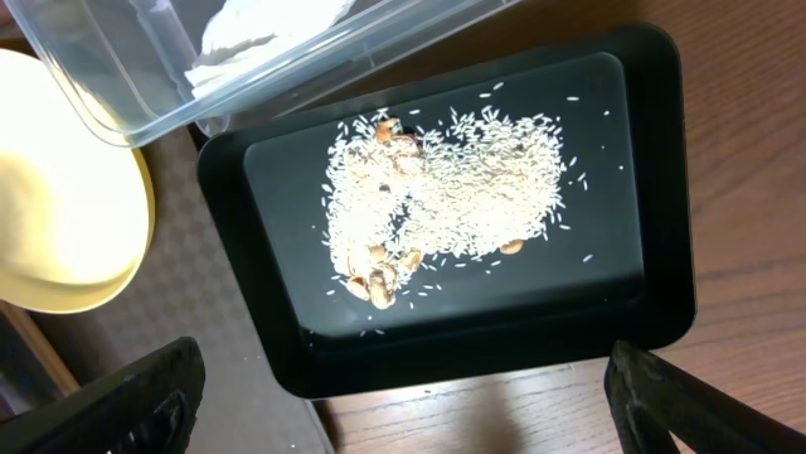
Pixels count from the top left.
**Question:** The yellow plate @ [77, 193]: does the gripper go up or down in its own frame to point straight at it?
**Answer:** The gripper should go down.

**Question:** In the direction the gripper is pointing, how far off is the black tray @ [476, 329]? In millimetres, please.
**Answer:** Estimated 168 mm.

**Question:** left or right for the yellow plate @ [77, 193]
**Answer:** The yellow plate @ [77, 193]? left.

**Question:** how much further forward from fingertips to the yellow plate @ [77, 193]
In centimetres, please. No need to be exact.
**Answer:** 21 cm more.

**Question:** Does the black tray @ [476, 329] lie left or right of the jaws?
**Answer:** Easy: right.

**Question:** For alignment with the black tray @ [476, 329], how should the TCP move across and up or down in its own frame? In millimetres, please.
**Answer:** It's 55 mm to the right and 122 mm down.

